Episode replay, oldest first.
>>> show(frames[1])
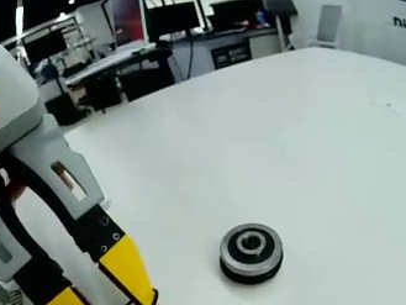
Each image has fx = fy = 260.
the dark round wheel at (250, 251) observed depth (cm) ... 15
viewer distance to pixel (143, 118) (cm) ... 48
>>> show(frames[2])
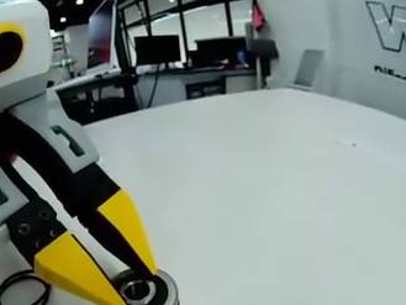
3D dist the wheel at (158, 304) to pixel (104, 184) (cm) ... 7
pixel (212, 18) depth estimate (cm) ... 342
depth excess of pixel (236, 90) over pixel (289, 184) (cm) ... 204
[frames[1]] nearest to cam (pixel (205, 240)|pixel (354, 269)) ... pixel (354, 269)
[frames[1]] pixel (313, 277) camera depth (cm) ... 15
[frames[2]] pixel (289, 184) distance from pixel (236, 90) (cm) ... 213
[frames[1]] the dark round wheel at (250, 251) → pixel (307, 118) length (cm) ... 27
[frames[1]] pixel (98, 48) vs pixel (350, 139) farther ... pixel (98, 48)
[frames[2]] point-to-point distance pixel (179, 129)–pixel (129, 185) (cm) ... 22
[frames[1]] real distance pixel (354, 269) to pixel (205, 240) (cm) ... 12
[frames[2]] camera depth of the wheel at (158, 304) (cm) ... 11
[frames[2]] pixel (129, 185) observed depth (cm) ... 27
